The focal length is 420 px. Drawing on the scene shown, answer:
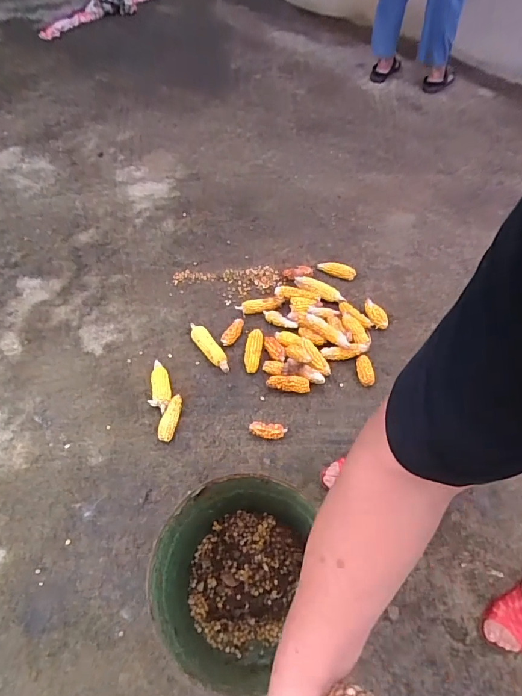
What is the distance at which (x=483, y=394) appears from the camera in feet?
0.882

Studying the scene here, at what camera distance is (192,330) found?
48.33 inches

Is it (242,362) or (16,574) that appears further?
(242,362)

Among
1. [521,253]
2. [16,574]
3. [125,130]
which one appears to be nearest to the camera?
[521,253]

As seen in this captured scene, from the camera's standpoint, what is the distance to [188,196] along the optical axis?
1530 millimetres

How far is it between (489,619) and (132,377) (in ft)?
3.306

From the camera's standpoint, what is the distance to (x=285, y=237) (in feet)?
4.857

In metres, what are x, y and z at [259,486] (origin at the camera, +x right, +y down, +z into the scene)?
(-0.003, 0.246, 0.737)

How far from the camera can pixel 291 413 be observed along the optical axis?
3.698 ft

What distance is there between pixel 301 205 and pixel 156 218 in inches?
20.79

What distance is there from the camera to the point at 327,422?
1110 mm

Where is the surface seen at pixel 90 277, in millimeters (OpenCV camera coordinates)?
(-549, -229, 1343)

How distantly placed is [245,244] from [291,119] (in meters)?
0.625

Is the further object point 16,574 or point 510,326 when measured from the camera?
point 16,574

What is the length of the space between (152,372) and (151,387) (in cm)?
4.3

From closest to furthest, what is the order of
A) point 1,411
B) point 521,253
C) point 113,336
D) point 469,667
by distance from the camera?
1. point 521,253
2. point 469,667
3. point 1,411
4. point 113,336

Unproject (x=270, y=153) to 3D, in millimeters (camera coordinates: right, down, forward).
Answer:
(39, -764, 1631)

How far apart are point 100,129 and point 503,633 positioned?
77.94 inches

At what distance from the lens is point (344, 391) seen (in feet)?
3.827

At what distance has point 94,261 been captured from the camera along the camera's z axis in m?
1.375

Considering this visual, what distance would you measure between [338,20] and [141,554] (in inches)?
83.65

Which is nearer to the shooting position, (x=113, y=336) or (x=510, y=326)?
(x=510, y=326)

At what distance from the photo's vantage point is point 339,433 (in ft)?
3.594
